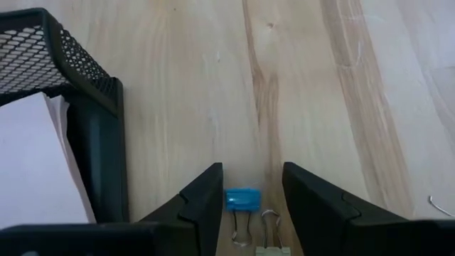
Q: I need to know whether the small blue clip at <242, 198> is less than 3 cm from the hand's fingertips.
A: yes
